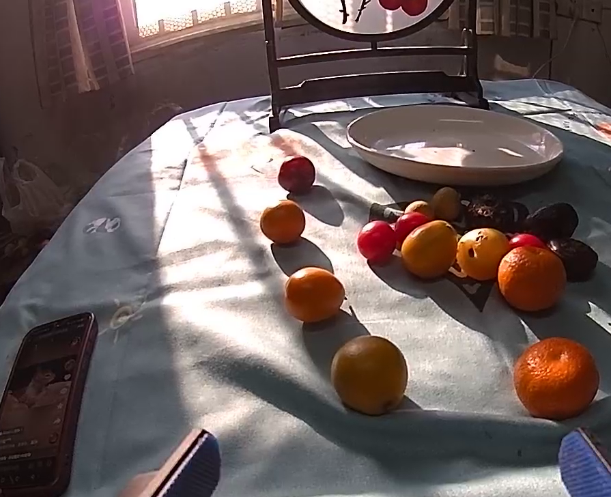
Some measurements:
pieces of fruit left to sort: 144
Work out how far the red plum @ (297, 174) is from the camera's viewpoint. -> 43.1 cm or so.
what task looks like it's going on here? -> it looks like fruit is being sorted or picked up, maybe to go on the plate.
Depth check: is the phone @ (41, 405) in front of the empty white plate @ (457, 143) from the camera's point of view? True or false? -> True.
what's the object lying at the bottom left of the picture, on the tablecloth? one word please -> phone
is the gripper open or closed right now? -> the gripper is open, with its two jaws spread wide apart.
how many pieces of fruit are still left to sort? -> there are 144 pieces of fruit left to sort.
